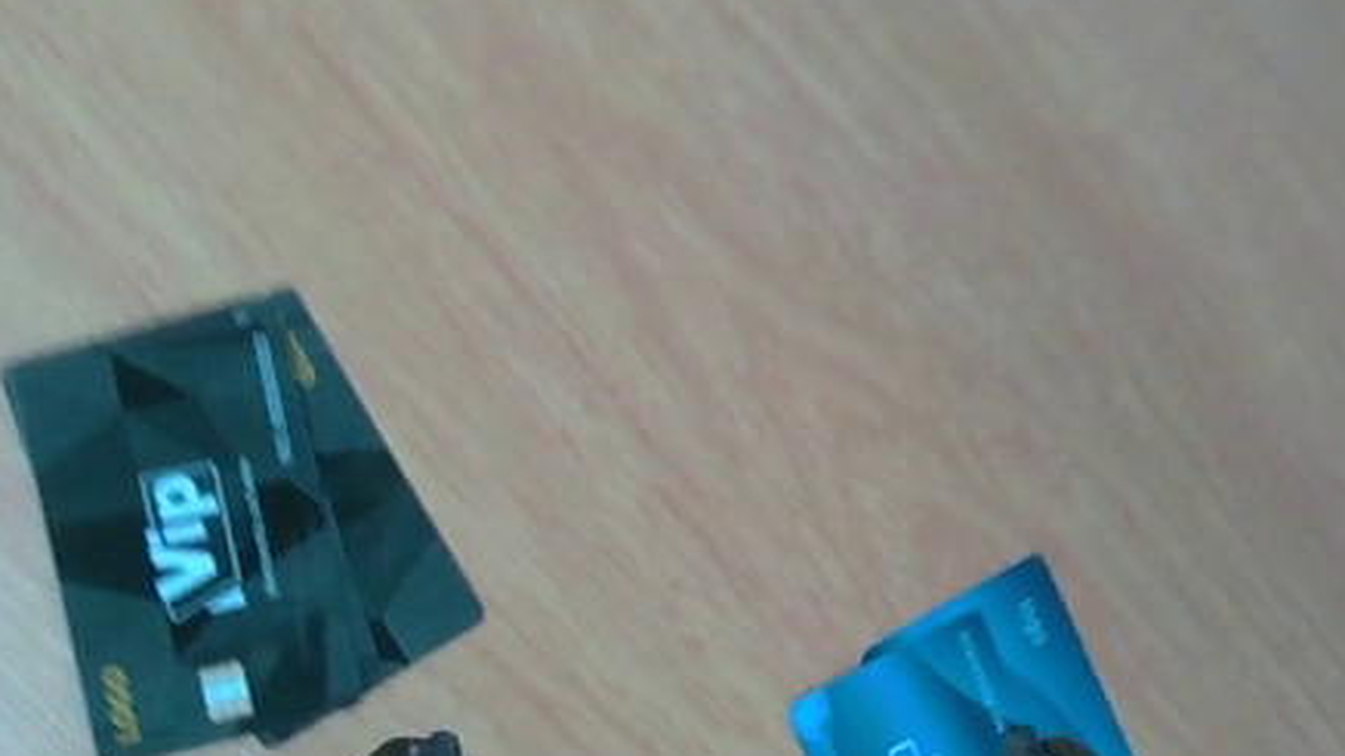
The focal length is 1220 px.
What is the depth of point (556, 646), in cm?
27.2
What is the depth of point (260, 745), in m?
0.26
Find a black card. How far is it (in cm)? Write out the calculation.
Position in the image: (257, 566)
Edge pixels: (192, 318), (302, 727)
Apparent size = √((302 - 192)² + (727 - 318)²) = 424 px
True size ≈ 9.0 cm
Depth = focal length · true size / apparent size = 1220 · 9.0 / 424 = 25.9 cm
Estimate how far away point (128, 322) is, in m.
0.25
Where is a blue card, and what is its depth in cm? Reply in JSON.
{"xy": [902, 735], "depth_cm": 29.1}
